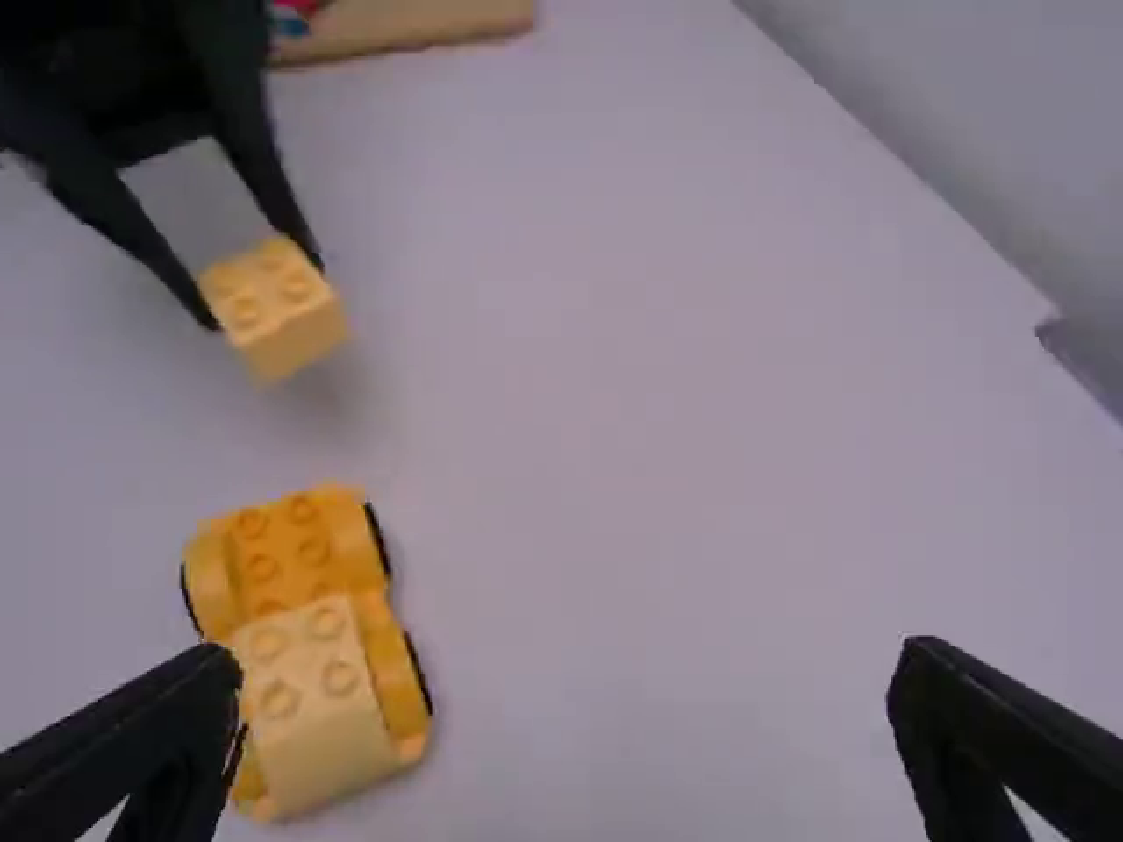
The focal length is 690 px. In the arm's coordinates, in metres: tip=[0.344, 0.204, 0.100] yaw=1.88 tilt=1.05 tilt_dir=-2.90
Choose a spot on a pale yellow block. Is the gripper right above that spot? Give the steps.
Pale yellow block: pixel (309, 706)
Spot straight below the gripper: (519, 796)
Gap right in the picture ≈ -0.058 m
Gap up in the picture ≈ 0.018 m
Picture right, in the arm's axes = (cos(yaw), sin(yaw)) = (cos(1.88), sin(1.88)) = (-0.304, 0.953)
Picture up, in the arm's axes = (-sin(yaw), cos(yaw)) = (-0.953, -0.304)
Move = gap right × picture right + gap up × picture up = -0.058 × (-0.304, 0.953) + 0.018 × (-0.953, -0.304) = (0.000, -0.061) m
New position = tip + move = (0.344, 0.204) + (0.000, -0.061) = (0.344, 0.143) m
Length of the move = √(0.000² + (-0.061)²) = 0.061 m
Lined up (within 0.02 m)? 0.061 ≥ 0.02, so no
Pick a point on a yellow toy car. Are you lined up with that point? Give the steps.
Yellow toy car: pixel (283, 577)
Spot straight below the gripper: (519, 796)
Gap right in the picture ≈ -0.078 m
Gap up in the picture ≈ 0.059 m
Picture right, in the arm's axes = (cos(yaw), sin(yaw)) = (cos(1.88), sin(1.88)) = (-0.304, 0.953)
Picture up, in the arm's axes = (-sin(yaw), cos(yaw)) = (-0.953, -0.304)
Move = gap right × picture right + gap up × picture up = -0.078 × (-0.304, 0.953) + 0.059 × (-0.953, -0.304) = (-0.033, -0.092) m
New position = tip + move = (0.344, 0.204) + (-0.033, -0.092) = (0.311, 0.112) m
Length of the move = √((-0.033)² + (-0.092)²) = 0.098 m
Lined up (within 0.02 m)? 0.098 ≥ 0.02, so no
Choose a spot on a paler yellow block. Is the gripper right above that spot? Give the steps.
Paler yellow block: pixel (274, 306)
Spot straight below the gripper: (519, 796)
Gap right in the picture ≈ -0.080 m
Gap up in the picture ≈ 0.121 m
Picture right, in the arm's axes = (cos(yaw), sin(yaw)) = (cos(1.88), sin(1.88)) = (-0.304, 0.953)
Picture up, in the arm's axes = (-sin(yaw), cos(yaw)) = (-0.953, -0.304)
Move = gap right × picture right + gap up × picture up = -0.080 × (-0.304, 0.953) + 0.121 × (-0.953, -0.304) = (-0.091, -0.113) m
New position = tip + move = (0.344, 0.204) + (-0.091, -0.113) = (0.253, 0.091) m
Length of the move = √((-0.091)² + (-0.113)²) = 0.145 m
Lined up (within 0.02 m)? 0.145 ≥ 0.02, so no
